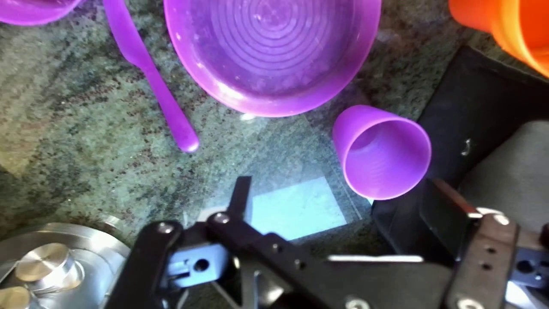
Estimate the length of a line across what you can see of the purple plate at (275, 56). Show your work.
Physical size ≈ 17.0 cm
Edge pixels: (179, 58), (365, 58)
Apparent size = 365 - 179 = 186 px
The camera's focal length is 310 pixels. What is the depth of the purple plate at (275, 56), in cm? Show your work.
Depth = focal length * physical size / apparent size = 310 * 17.0 / 186 = 28.3 cm
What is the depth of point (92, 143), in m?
0.325
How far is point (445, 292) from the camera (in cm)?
7.5
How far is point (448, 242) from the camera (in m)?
0.134
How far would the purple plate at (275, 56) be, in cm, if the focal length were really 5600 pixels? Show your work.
Depth = focal length * physical size / apparent size = 5600 * 17.0 / 186 = 511.8 cm
